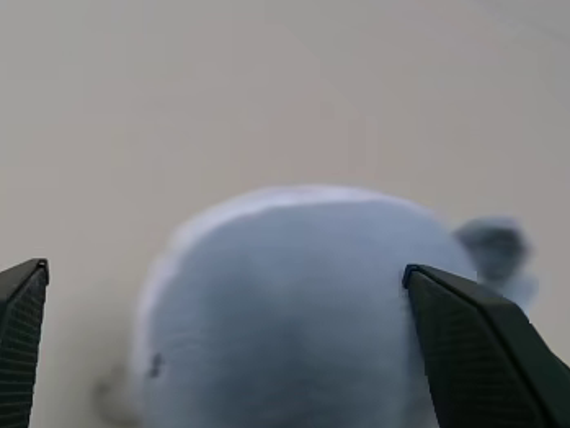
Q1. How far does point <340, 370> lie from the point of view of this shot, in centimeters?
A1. 13.7 centimeters

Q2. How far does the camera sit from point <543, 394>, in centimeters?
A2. 8.9 centimeters

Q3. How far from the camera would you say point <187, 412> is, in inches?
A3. 5.2 inches

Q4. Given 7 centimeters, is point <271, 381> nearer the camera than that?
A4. No

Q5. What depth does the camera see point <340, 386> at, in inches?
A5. 5.4 inches

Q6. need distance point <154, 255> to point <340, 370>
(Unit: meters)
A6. 0.076 meters

